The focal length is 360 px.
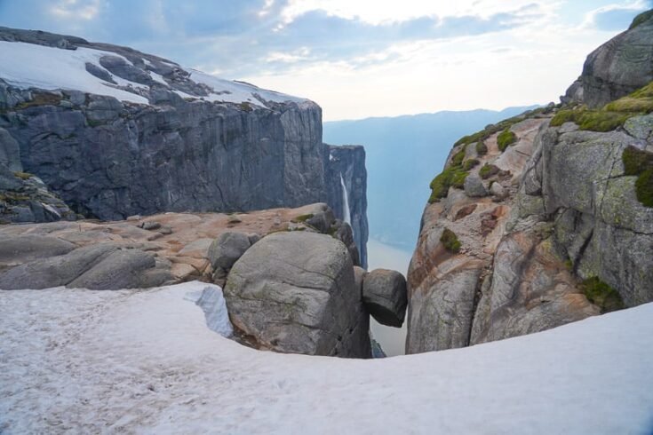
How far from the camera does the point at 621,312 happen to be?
11.6 metres

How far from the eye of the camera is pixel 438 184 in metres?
33.2

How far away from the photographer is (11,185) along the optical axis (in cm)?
3894

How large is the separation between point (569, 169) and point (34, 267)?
1114 inches

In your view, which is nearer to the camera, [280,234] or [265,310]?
[265,310]

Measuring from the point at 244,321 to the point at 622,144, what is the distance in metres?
19.0

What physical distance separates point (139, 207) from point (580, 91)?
78728 millimetres

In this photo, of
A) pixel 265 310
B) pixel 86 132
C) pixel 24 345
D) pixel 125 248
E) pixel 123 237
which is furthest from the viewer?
pixel 86 132

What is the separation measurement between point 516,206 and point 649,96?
296 inches

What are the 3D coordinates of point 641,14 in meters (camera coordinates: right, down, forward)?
(21.17, -13.63, 24.02)

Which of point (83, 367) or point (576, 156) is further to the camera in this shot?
point (576, 156)

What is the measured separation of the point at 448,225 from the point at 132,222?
3172 cm

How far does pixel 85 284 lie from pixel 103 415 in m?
11.4

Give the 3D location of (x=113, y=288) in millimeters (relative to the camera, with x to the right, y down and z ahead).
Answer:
(-11881, 3936, 19938)

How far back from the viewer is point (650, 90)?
17266mm

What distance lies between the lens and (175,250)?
26.6 metres

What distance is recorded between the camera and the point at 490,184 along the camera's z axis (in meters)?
27.4

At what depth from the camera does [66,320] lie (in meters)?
16.5

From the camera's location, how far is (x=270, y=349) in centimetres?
1797

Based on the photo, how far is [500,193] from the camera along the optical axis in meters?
25.7

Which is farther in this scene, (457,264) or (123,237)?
(123,237)

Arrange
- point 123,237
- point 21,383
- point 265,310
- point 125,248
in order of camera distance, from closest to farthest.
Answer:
point 21,383, point 265,310, point 125,248, point 123,237

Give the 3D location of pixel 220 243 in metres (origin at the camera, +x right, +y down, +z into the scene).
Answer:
(-7.04, 1.74, 23.81)
